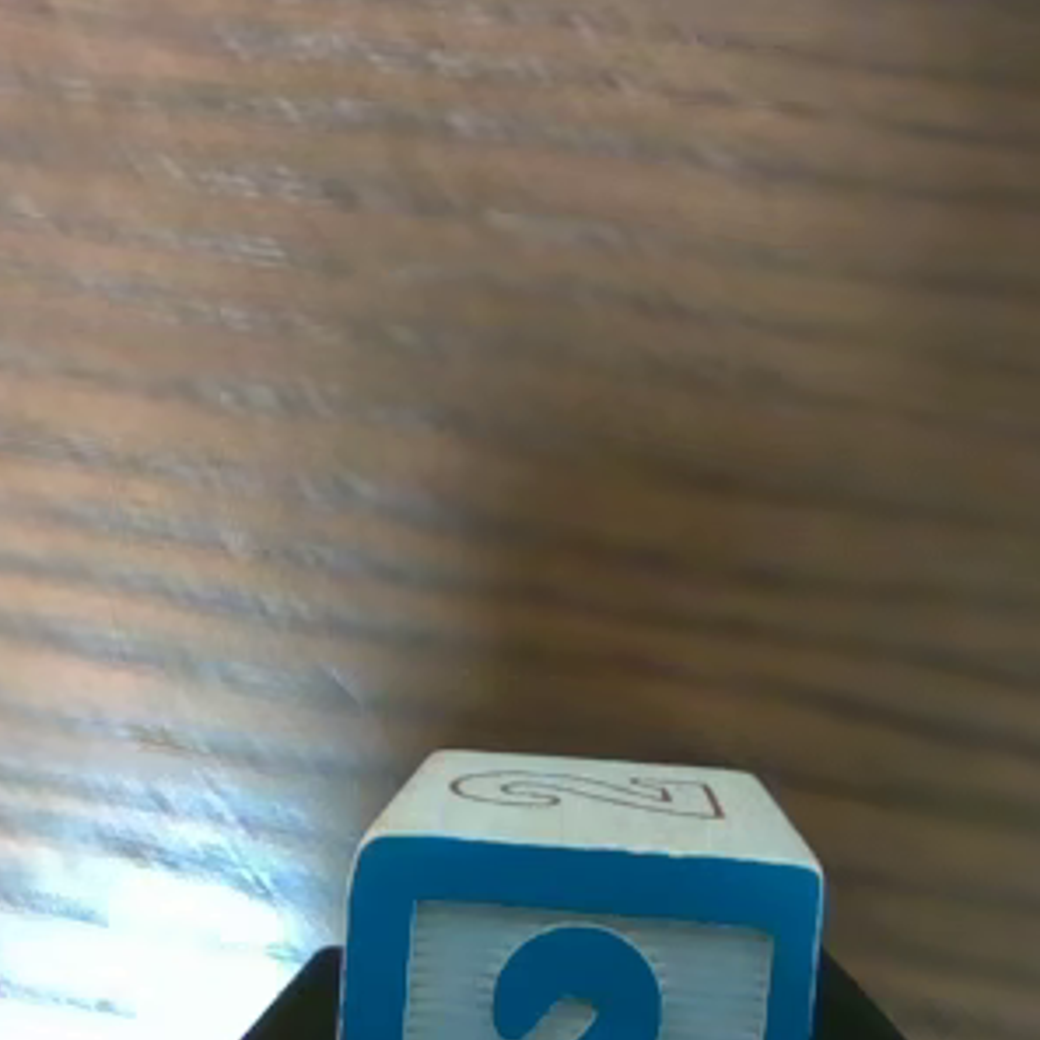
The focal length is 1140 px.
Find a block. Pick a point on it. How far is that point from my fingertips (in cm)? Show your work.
Where the fingertips would meet: at (543, 1032), depth ~ 9.5 cm
Block: at (583, 898), depth ~ 7.2 cm
Ahead = object depth - fingertip depth = 7.2 - 9.5 = -2.3 cm
Right of the fingertips ~ 0.3 cm
Down from the fingertips ~ -1.7 cm
Total distance = sqrt(ahead**2 + right**2 + down**2) = sqrt((-2.3)**2 + 0.3**2 + (-1.7)**2) = 2.9 cm
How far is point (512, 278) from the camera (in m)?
0.10
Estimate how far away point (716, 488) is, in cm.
10.0
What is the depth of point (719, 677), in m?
0.10
